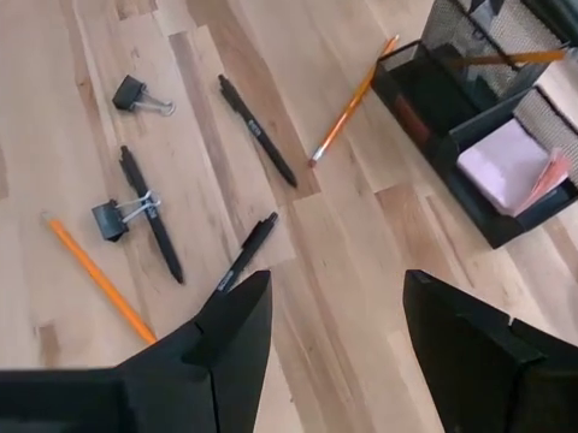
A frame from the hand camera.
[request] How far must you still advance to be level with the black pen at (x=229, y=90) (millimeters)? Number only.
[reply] 308
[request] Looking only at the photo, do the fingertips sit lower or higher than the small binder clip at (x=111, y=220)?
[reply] lower
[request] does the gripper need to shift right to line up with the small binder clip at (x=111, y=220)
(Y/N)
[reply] N
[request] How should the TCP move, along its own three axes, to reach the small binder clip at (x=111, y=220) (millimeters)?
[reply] 179 to the left, 64 down, 215 forward
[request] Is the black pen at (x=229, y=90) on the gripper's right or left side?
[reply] left
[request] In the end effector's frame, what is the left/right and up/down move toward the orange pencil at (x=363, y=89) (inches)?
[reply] 1.8 to the right, 1.5 up
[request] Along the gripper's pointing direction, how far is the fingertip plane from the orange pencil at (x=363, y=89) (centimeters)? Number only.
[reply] 31.6
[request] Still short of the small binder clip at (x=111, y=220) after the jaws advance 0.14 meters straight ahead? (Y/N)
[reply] Y
